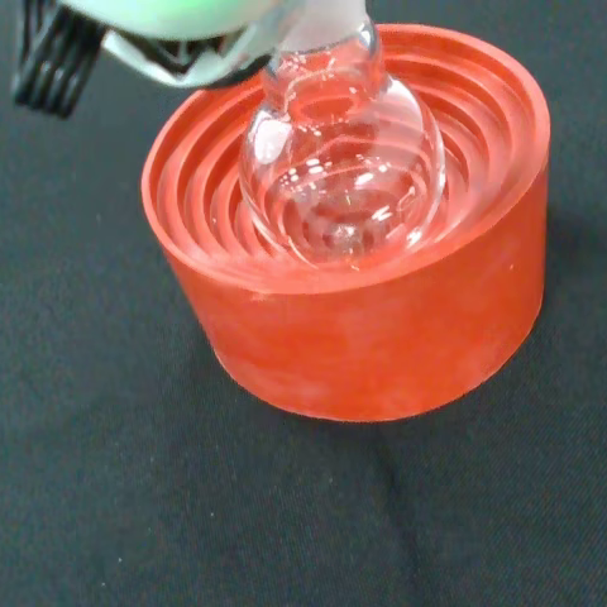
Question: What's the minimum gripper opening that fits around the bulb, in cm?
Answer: About 4.7 cm.

